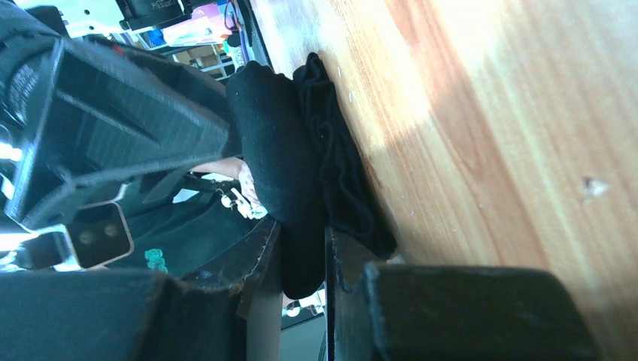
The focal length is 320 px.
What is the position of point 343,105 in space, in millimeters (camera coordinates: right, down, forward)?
(11, -29, 128)

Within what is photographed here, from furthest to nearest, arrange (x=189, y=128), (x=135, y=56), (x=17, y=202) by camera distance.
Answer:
(x=135, y=56) → (x=17, y=202) → (x=189, y=128)

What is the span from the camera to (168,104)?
135 mm

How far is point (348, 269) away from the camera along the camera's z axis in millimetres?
80

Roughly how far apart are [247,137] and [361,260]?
76 mm

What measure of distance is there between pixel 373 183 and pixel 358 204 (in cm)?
1.1

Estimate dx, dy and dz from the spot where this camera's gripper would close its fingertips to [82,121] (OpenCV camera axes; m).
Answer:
(-0.103, -0.045, 0.001)

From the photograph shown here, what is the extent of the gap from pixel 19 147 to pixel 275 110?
13.3 cm

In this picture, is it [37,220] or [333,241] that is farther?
[37,220]

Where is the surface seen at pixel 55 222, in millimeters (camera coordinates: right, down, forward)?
(-144, 24, 176)

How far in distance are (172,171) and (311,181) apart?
0.13 metres

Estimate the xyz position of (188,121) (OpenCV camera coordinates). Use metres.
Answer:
(-0.053, -0.024, 0.134)

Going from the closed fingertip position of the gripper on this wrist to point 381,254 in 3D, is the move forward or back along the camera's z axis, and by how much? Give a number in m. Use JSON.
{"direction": "back", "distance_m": 0.028}

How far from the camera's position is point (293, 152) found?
128mm

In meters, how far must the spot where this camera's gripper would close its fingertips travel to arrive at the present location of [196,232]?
0.88

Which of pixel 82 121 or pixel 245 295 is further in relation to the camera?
pixel 82 121

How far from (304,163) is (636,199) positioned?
0.10 meters

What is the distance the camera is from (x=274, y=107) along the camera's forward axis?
0.13 m

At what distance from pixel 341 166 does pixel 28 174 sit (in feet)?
0.49

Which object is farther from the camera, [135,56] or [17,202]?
[135,56]

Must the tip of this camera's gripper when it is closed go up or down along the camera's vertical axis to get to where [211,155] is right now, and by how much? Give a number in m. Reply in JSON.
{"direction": "up", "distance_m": 0.028}

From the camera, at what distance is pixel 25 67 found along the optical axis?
0.557ft

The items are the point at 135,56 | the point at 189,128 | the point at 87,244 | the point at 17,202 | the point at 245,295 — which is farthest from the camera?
the point at 87,244

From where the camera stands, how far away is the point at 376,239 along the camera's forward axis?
12.2cm

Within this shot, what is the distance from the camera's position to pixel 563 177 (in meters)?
0.04

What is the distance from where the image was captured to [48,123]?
14.5cm

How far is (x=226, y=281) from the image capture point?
0.07 metres
